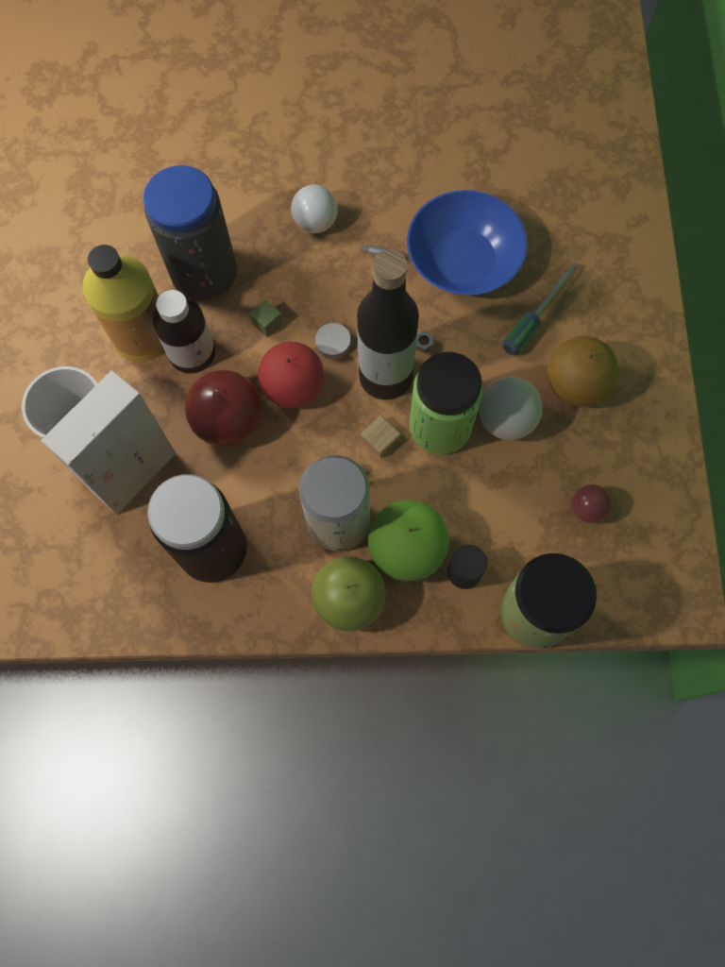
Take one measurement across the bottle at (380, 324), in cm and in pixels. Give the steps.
Real size ~ 5.8 cm
Endpoints: (357, 324), (417, 324)
Size in the image = 417 - 357 = 60 px
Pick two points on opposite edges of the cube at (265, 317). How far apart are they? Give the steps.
Real size ~ 3.2 cm
Endpoints: (255, 307), (276, 328)
Size in the image = sqrt((276 - 255)**2 + (328 - 307)**2) = 30 px
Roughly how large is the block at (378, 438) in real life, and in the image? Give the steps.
Real size ~ 3.3 cm
Endpoints: (369, 447), (391, 426)
Size in the image = sqrt((391 - 369)**2 + (447 - 426)**2) = 30 px
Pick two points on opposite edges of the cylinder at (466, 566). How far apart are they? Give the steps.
Real size ~ 3.4 cm
Endpoints: (451, 559), (483, 575)
Size in the image = sqrt((483 - 451)**2 + (575 - 559)**2) = 36 px
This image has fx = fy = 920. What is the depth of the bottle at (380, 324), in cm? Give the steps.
Depth = focal length * real size / size in the image = 920 * 5.8 / 60 = 88.9 cm
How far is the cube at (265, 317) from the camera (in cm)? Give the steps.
Depth = focal length * real size / size in the image = 920 * 3.2 / 30 = 98.1 cm
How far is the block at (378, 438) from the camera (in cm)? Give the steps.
Depth = focal length * real size / size in the image = 920 * 3.3 / 30 = 101.2 cm
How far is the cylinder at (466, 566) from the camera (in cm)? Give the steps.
Depth = focal length * real size / size in the image = 920 * 3.4 / 36 = 86.9 cm
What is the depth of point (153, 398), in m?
1.01
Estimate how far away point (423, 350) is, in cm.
102.1
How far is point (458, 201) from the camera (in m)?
1.05
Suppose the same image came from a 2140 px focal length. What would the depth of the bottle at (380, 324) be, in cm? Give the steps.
Depth = focal length * real size / size in the image = 2140 * 5.8 / 60 = 206.9 cm
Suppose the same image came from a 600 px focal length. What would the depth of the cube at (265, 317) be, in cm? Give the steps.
Depth = focal length * real size / size in the image = 600 * 3.2 / 30 = 64.0 cm
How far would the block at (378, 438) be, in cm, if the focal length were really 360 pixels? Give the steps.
Depth = focal length * real size / size in the image = 360 * 3.3 / 30 = 39.6 cm
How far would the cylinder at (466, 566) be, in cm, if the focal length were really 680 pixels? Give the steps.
Depth = focal length * real size / size in the image = 680 * 3.4 / 36 = 64.2 cm
